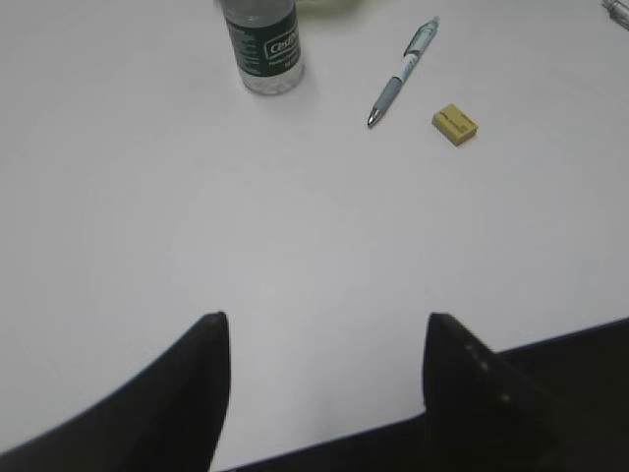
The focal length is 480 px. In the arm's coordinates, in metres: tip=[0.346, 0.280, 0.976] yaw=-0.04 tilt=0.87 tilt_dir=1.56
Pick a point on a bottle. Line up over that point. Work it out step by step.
Bottle: pixel (260, 25)
Going straight down, the gripper lands at: (331, 435)
Gap right in the image: about -0.051 m
Gap up in the image: about 0.281 m
Image right, in the arm's axes = (cos(yaw), sin(yaw)) = (cos(-0.04), sin(-0.04)) = (0.999, -0.040)
Image up, in the arm's axes = (-sin(yaw), cos(yaw)) = (0.040, 0.999)
Move = gap right * image right + gap up * image up = -0.051 * (0.999, -0.040) + 0.281 * (0.040, 0.999) = (-0.040, 0.283) m
Target = tip + move = (0.346, 0.280) + (-0.040, 0.283) = (0.306, 0.563) m
Distance to move = sqrt((-0.040)^2 + 0.283^2) = 0.286 m
Lined up already (within 0.02 m)? 0.286 >= 0.02, so no
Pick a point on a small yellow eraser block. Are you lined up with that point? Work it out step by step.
Small yellow eraser block: pixel (450, 120)
Going straight down, the gripper lands at: (331, 435)
Gap right in the image: about 0.102 m
Gap up in the image: about 0.239 m
Image right, in the arm's axes = (cos(yaw), sin(yaw)) = (cos(-0.04), sin(-0.04)) = (0.999, -0.040)
Image up, in the arm's axes = (-sin(yaw), cos(yaw)) = (0.040, 0.999)
Move = gap right * image right + gap up * image up = 0.102 * (0.999, -0.040) + 0.239 * (0.040, 0.999) = (0.111, 0.235) m
Target = tip + move = (0.346, 0.280) + (0.111, 0.235) = (0.457, 0.515) m
Distance to move = sqrt(0.111^2 + 0.235^2) = 0.260 m
Lined up (within 0.02 m)? 0.260 >= 0.02, so no
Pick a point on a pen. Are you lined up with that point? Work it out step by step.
Pen: pixel (427, 31)
Going straight down, the gripper lands at: (331, 435)
Gap right in the image: about 0.092 m
Gap up in the image: about 0.347 m
Image right, in the arm's axes = (cos(yaw), sin(yaw)) = (cos(-0.04), sin(-0.04)) = (0.999, -0.040)
Image up, in the arm's axes = (-sin(yaw), cos(yaw)) = (0.040, 0.999)
Move = gap right * image right + gap up * image up = 0.092 * (0.999, -0.040) + 0.347 * (0.040, 0.999) = (0.106, 0.343) m
Target = tip + move = (0.346, 0.280) + (0.106, 0.343) = (0.452, 0.623) m
Distance to move = sqrt(0.106^2 + 0.343^2) = 0.359 m
Lined up (within 0.02 m)? 0.359 >= 0.02, so no
